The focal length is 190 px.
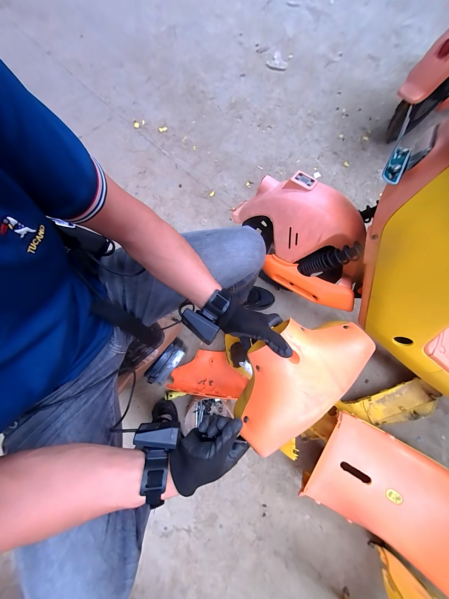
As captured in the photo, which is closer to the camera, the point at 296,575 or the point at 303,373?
the point at 303,373

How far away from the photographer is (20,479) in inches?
9.11

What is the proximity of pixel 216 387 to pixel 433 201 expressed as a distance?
2.464ft

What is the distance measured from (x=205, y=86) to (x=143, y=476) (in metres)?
1.762

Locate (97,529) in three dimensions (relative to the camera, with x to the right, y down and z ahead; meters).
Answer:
(-0.194, 0.352, 0.293)

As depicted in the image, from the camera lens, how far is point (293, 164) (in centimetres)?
100.7

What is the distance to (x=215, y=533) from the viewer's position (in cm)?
68.5

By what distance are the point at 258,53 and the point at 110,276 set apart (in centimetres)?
175.9

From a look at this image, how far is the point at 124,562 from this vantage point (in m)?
0.301

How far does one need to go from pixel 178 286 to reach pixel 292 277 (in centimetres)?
39.6

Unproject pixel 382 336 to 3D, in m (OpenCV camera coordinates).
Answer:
(0.469, 0.111, 0.566)

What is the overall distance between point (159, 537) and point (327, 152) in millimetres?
1831

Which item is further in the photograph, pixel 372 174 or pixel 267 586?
pixel 372 174

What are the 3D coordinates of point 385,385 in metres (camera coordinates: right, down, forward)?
(0.656, 0.352, 0.778)

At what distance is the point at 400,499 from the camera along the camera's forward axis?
0.587 m

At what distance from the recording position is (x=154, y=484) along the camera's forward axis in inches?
10.86

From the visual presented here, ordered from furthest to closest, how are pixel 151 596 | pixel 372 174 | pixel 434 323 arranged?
pixel 372 174
pixel 151 596
pixel 434 323

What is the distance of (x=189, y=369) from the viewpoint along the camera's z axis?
2.519ft

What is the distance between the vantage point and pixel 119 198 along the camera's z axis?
265 mm

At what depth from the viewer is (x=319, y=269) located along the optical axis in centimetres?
54.0

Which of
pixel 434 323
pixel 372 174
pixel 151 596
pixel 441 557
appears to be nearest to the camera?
pixel 434 323

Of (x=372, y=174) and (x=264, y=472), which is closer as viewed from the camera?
(x=264, y=472)

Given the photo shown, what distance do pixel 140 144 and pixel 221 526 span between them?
1.718 m
